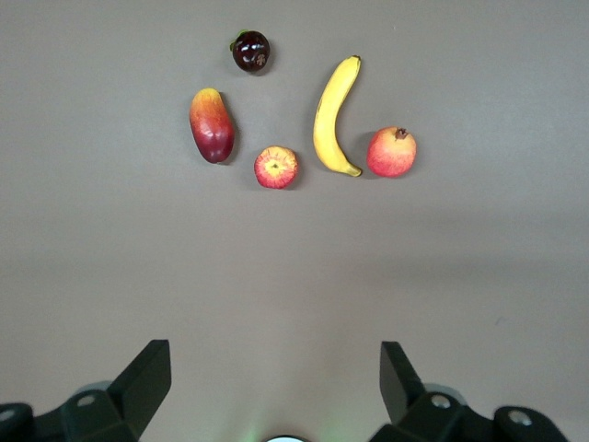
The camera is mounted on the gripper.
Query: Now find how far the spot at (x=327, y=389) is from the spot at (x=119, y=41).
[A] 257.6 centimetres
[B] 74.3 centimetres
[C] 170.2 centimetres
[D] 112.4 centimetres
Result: [B]
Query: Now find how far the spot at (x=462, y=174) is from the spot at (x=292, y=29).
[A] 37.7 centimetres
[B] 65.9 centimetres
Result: [A]
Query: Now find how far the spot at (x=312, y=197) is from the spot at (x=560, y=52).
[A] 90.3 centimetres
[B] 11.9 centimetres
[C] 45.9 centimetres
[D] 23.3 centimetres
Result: [C]
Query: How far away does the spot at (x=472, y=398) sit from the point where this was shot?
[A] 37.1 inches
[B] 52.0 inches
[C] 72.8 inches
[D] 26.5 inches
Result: [D]
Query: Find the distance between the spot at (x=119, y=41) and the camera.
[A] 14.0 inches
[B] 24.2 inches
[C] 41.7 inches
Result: [B]
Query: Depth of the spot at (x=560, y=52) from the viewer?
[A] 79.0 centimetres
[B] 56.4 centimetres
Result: [B]
